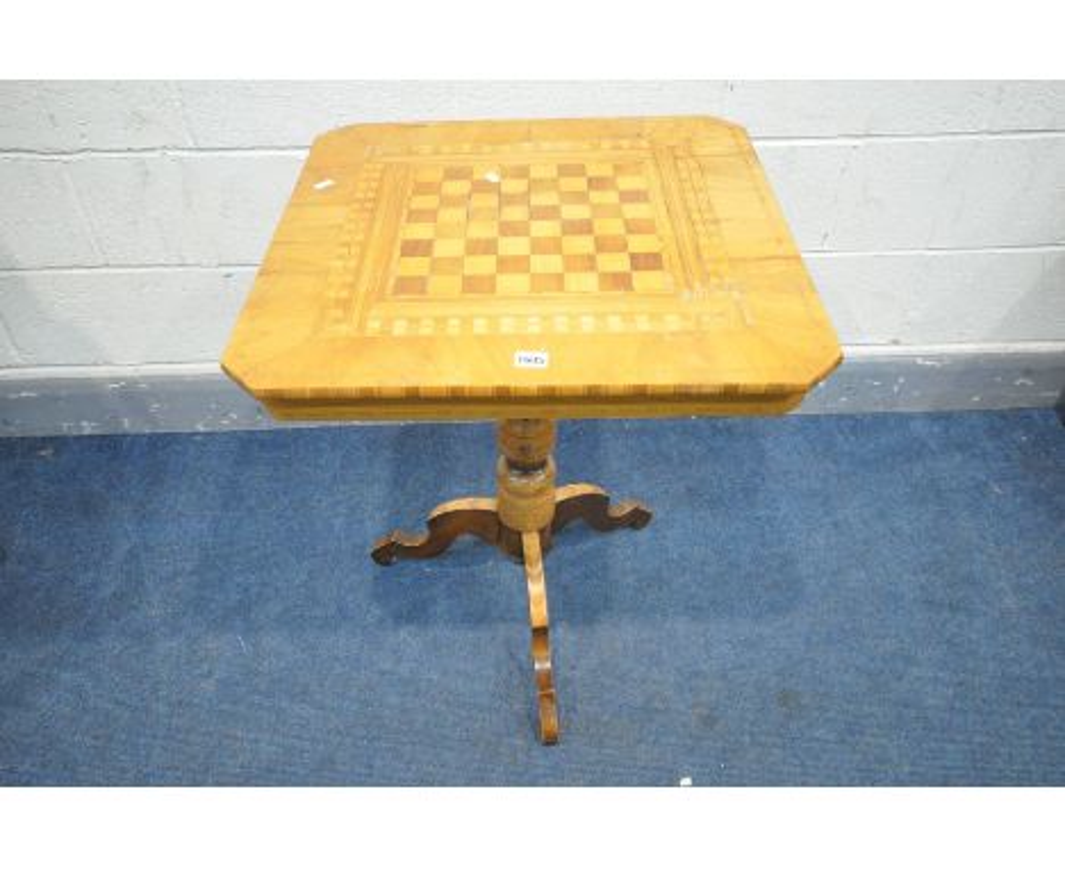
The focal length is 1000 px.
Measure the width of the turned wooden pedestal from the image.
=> Probably around 0.405 m.
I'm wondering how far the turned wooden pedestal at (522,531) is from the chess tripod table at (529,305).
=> Approximately 0.428 m.
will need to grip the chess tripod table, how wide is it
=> My estimate is 0.574 m.
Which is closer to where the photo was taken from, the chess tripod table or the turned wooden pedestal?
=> The chess tripod table is closest.
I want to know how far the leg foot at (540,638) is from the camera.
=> Its depth is about 1.170 m.
